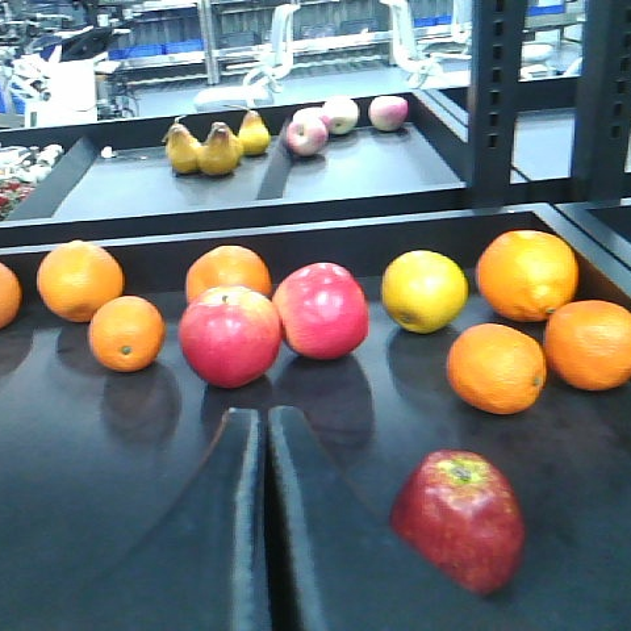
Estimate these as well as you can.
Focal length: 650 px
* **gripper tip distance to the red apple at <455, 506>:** 276 mm
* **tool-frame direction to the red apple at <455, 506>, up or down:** down
